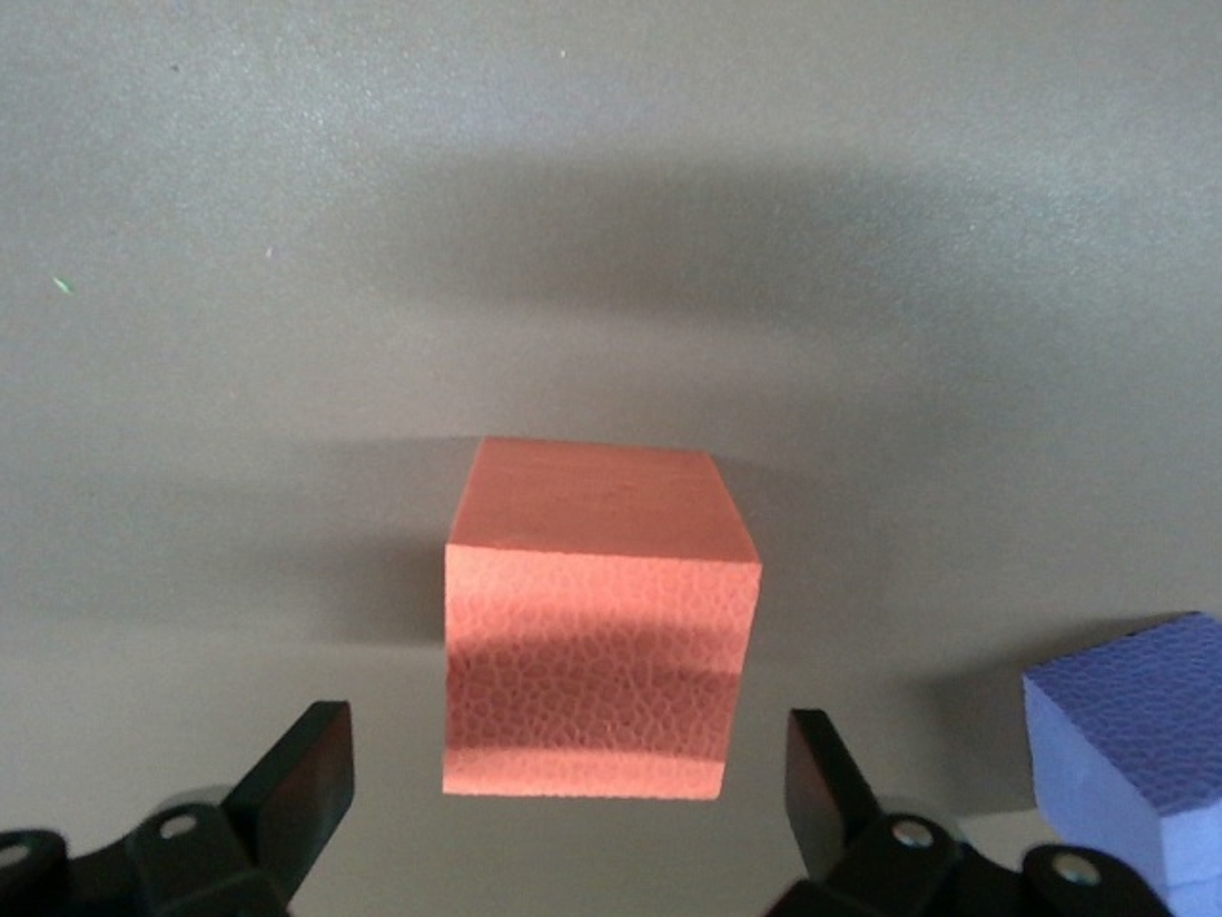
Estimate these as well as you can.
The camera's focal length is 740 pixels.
depth to the orange cube ... 5.7 inches
the orange cube breadth ... 2.3 inches
